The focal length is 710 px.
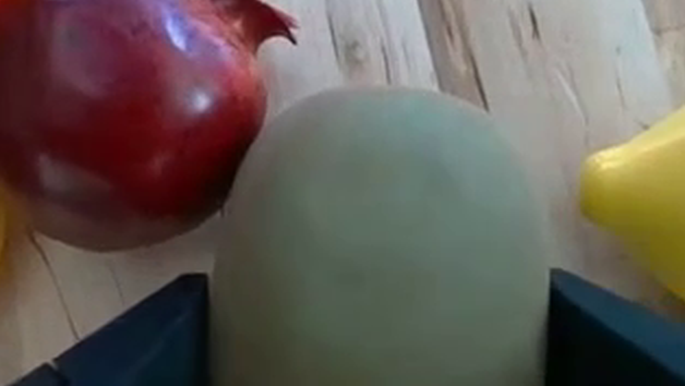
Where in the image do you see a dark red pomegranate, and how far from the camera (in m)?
(110, 99), 0.100 m

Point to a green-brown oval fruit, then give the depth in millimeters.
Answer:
(380, 306), 86 millimeters

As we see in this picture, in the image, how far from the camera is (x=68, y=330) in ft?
0.441

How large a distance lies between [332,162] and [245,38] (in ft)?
0.119

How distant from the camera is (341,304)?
8.7 centimetres

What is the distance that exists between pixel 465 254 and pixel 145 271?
0.236 ft

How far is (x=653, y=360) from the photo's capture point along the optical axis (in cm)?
7.5

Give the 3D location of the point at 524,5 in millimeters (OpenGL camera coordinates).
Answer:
(37, 38, -144)

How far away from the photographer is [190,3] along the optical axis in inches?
4.31

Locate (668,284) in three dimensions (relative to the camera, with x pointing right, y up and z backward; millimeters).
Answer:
(54, -15, -119)

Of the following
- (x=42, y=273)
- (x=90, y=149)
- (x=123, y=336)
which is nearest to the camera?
(x=123, y=336)

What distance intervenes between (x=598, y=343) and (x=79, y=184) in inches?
2.88

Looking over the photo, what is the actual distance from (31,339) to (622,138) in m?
0.122

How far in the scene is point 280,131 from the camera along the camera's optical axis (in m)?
0.098

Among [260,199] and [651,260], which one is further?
[651,260]

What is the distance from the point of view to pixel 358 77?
14.2 cm

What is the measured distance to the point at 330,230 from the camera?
8.8cm

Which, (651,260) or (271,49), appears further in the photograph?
(271,49)

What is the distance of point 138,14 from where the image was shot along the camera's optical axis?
103 mm
